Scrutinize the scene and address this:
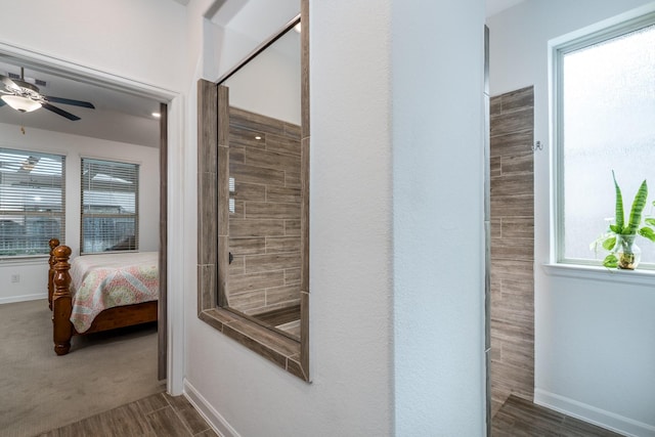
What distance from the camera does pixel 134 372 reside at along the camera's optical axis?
2449mm

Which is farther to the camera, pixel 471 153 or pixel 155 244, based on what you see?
pixel 155 244

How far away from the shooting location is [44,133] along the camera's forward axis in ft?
15.9

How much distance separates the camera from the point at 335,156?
3.32 ft

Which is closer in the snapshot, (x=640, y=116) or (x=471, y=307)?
(x=471, y=307)

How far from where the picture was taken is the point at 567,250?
2.04m

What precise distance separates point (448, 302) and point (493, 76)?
1975mm

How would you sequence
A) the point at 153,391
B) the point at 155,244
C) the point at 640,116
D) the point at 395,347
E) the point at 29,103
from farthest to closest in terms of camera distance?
the point at 155,244
the point at 29,103
the point at 153,391
the point at 640,116
the point at 395,347

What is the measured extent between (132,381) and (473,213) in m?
2.66

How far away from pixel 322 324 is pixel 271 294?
1.61 meters

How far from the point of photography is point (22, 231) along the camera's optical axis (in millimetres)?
4789

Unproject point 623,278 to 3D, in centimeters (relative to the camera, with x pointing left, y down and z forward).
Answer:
(-171, 35, 175)

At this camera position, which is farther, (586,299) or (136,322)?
(136,322)

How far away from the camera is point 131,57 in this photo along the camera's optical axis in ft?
6.20

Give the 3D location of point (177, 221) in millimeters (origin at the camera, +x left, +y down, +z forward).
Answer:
(1042, 21, 2098)

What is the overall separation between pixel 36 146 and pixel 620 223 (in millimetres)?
7104

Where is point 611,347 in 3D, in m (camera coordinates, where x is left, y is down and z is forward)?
(-1.68, 0.76, 1.79)

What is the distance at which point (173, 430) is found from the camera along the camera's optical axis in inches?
68.5

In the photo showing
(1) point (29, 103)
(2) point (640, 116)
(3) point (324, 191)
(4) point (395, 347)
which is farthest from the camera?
(1) point (29, 103)

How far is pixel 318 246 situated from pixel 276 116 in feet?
6.35

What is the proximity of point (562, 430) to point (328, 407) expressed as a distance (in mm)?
1687

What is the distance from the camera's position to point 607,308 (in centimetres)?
181

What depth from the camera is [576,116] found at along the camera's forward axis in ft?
6.65
